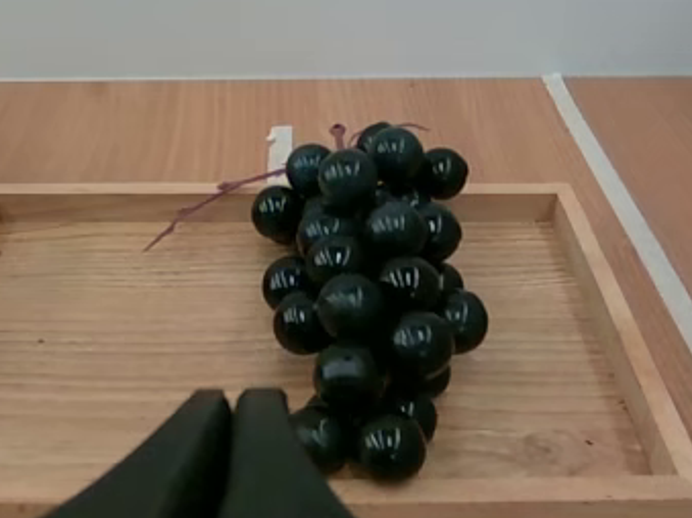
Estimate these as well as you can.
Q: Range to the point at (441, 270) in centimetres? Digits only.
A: 28.1
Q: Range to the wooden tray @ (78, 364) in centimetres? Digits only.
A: 28.2
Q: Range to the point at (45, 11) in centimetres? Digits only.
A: 44.1
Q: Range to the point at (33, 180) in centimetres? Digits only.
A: 38.7
